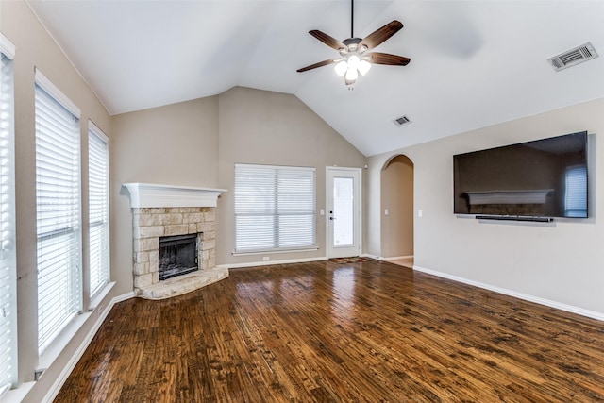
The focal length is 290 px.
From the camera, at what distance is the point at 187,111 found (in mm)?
5129

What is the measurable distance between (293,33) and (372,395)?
167 inches

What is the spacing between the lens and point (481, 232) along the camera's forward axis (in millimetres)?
4625

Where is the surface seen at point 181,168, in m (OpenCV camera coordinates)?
(-2.06, -0.57, 5.05)

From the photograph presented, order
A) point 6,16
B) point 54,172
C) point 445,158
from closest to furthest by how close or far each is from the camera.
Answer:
1. point 6,16
2. point 54,172
3. point 445,158

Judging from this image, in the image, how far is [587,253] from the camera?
3438 millimetres

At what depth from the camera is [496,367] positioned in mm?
2367

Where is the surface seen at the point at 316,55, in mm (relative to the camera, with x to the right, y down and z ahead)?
(233, -2335, 4695)

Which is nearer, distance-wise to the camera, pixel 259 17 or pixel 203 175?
pixel 259 17

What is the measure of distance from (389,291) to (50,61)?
178 inches

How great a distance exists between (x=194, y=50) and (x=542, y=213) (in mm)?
4715

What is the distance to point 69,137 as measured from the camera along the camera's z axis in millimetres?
2586

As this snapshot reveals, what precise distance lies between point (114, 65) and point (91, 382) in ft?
9.05

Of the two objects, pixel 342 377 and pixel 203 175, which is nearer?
pixel 342 377

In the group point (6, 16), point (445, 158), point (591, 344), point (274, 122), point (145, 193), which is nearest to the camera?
point (6, 16)

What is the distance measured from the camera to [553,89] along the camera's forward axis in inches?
138

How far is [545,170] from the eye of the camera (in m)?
3.73

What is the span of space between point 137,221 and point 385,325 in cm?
359

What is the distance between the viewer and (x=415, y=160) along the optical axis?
5875 millimetres

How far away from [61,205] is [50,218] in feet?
0.80

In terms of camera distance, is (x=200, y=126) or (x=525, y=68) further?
(x=200, y=126)

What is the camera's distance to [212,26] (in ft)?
10.1

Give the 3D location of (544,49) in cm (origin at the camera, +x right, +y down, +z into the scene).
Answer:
(260, -163, 316)
